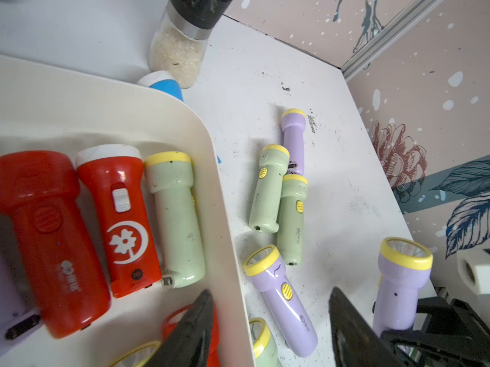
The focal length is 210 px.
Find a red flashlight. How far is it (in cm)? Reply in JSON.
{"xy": [109, 164], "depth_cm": 16.7}
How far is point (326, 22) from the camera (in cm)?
56.6
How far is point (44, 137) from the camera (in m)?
0.18
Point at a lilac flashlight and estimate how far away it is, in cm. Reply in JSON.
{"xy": [264, 265], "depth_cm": 22.8}
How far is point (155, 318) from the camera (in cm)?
18.7
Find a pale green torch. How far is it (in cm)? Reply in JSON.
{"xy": [168, 166], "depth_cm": 19.8}
